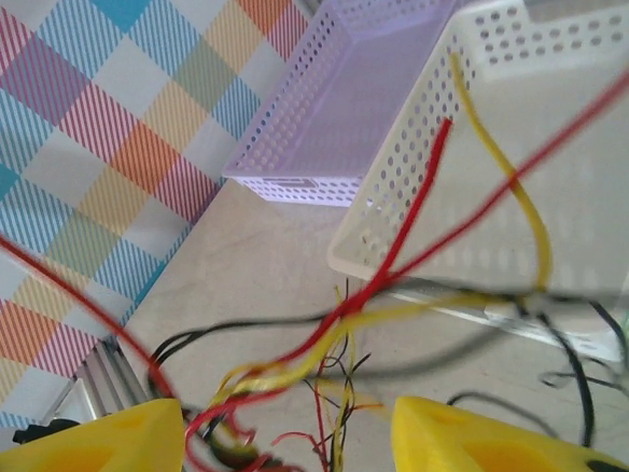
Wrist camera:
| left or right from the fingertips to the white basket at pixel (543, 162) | Right. |
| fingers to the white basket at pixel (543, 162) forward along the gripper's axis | 296 mm. |
